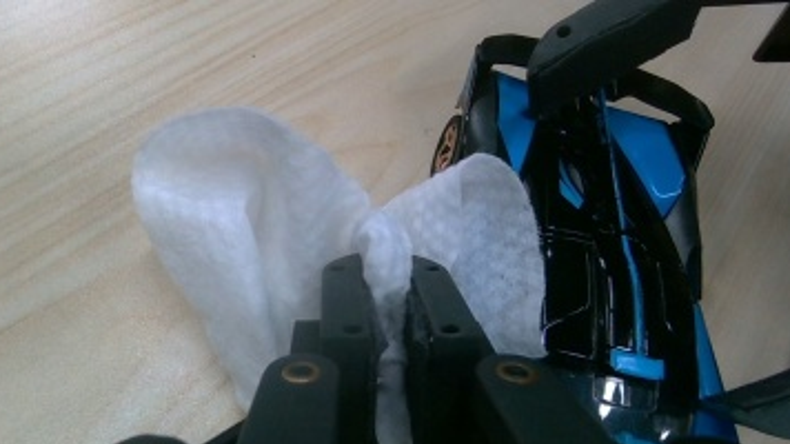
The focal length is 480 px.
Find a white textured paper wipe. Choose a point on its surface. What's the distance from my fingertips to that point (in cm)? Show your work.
Where the fingertips would meet: at (376, 298), depth: about 11.4 cm
White textured paper wipe: at (254, 212), depth: about 9.4 cm
Forward = object depth - fingertip depth = 9.4 - 11.4 = -2.0 cm
Right of the fingertips: about -2.5 cm
Down from the fingertips: about -1.8 cm
Distance = sqrt(forward^2 + right^2 + down^2) = sqrt((-2.0)^2 + (-2.5)^2 + (-1.8)^2) = 3.7 cm
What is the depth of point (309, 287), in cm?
9.7
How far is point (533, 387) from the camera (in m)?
0.061
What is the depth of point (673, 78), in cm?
18.9
